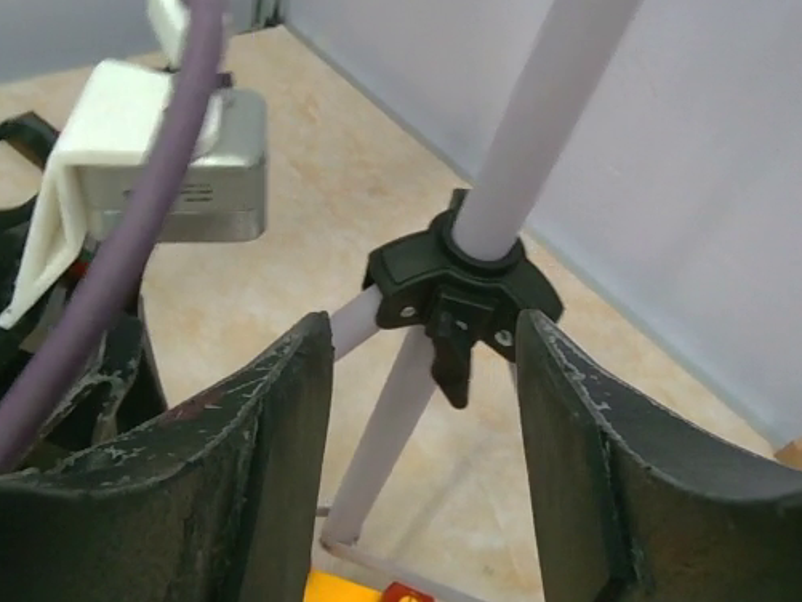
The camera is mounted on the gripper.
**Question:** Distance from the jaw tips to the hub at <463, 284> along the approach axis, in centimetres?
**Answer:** 4.2 cm in the pointing direction.

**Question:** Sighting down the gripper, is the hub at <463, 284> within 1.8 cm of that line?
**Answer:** no

